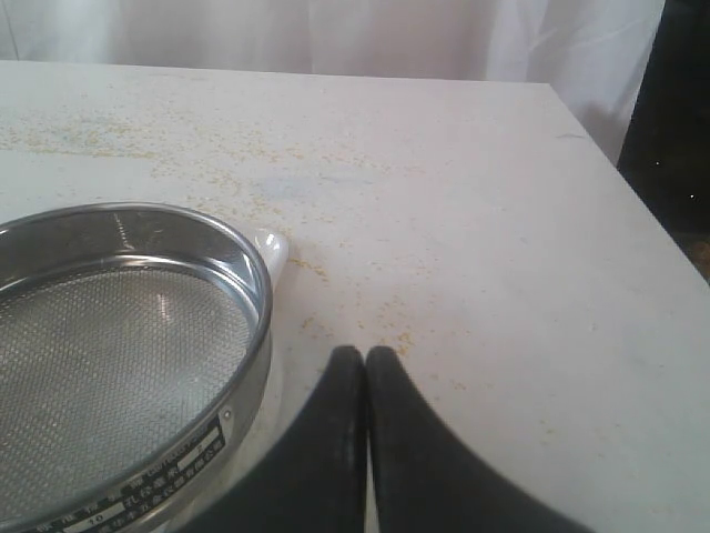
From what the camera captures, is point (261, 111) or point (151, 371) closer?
point (151, 371)

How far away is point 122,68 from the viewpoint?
26.88 inches

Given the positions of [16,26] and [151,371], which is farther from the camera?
[16,26]

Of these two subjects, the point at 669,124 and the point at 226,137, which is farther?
the point at 669,124

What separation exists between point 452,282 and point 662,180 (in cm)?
94.4

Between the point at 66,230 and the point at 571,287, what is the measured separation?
1.111 ft

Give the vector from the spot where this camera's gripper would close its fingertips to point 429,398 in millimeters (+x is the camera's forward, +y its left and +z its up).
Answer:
(185, -41, -53)

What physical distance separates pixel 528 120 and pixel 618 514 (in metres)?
0.448

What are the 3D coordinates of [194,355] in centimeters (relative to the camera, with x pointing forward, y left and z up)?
(31.5, 9.1, -6.5)

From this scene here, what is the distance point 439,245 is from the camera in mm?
418

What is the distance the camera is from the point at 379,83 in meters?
0.687

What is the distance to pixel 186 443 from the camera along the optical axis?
0.203 metres

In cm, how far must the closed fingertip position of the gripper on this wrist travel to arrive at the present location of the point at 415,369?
20.7

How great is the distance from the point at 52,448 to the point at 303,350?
0.135 metres

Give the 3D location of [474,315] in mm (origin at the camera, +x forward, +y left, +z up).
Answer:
(359, -79, -48)

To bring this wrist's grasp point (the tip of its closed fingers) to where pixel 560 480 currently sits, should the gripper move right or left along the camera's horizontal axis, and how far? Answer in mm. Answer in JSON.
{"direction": "right", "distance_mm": 100}

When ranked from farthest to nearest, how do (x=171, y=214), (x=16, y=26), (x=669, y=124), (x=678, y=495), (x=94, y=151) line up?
1. (x=669, y=124)
2. (x=16, y=26)
3. (x=94, y=151)
4. (x=171, y=214)
5. (x=678, y=495)

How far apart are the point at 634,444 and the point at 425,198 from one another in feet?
0.816

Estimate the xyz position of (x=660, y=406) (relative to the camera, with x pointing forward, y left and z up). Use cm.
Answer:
(30.7, -17.1, -9.1)

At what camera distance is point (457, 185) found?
492 mm

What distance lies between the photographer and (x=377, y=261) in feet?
1.312

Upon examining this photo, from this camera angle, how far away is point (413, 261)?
40.2 centimetres

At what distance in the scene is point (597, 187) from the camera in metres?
0.500

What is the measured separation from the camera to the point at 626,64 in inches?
28.99

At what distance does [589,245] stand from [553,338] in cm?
11.4

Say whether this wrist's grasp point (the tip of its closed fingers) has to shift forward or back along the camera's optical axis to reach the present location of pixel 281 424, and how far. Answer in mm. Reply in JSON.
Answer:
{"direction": "forward", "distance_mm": 168}

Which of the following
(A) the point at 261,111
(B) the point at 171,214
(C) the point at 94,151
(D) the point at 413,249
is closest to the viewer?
(B) the point at 171,214
